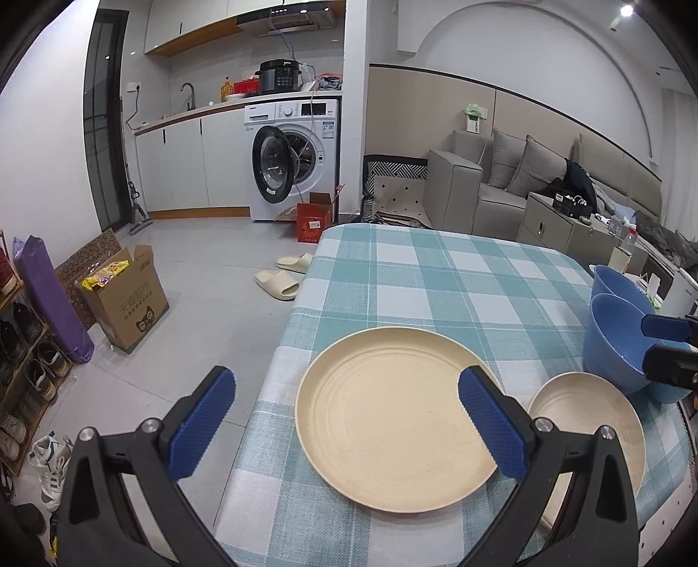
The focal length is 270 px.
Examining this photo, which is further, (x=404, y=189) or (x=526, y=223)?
(x=404, y=189)

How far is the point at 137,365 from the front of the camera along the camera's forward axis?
2.412ft

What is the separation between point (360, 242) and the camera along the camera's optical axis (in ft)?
1.761

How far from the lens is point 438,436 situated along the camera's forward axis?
208 millimetres

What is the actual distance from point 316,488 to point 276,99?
6.030 feet

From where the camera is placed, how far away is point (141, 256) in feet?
2.599

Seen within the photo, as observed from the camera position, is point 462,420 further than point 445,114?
No

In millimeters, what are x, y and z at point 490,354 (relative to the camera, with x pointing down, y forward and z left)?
(82, 294, -181)

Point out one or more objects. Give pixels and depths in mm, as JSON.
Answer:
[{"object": "sofa", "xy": [500, 187], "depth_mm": 1656}, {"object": "teal checked tablecloth", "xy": [436, 284], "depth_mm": 422}, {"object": "washing machine", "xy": [297, 162], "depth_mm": 1373}, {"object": "cardboard box", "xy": [127, 297], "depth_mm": 742}]

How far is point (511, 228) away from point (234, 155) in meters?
1.895

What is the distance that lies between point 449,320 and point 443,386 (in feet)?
0.380

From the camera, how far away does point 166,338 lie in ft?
2.854

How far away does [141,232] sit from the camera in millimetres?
1746

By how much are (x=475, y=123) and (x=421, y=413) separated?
7.231 ft

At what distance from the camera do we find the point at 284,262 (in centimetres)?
130.3

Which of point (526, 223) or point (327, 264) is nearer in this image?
point (327, 264)

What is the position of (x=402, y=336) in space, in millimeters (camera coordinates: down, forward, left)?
(52, 291, -62)

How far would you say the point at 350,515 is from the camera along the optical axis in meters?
0.152
